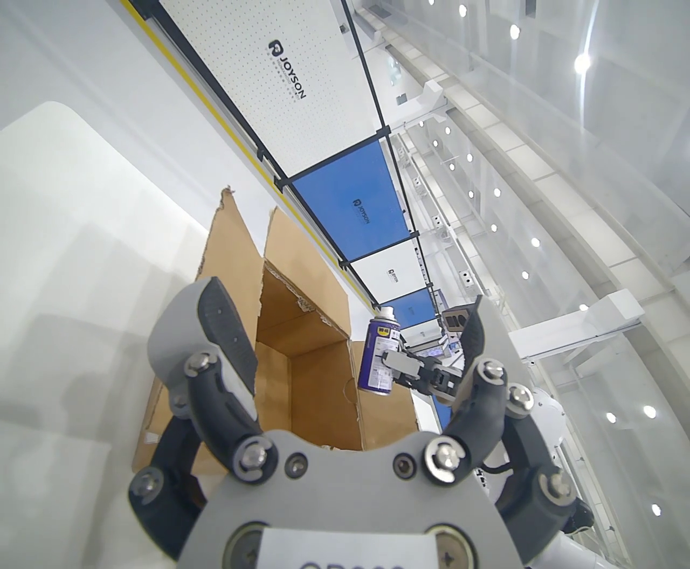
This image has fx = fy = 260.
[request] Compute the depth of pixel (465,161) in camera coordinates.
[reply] 6.855 metres.
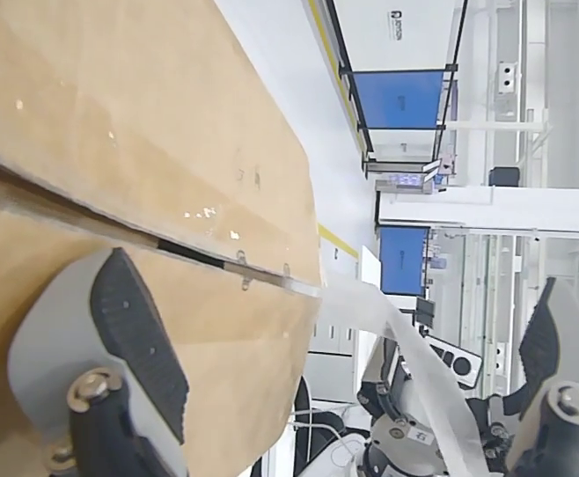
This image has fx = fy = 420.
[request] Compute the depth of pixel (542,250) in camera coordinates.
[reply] 6.312 metres.
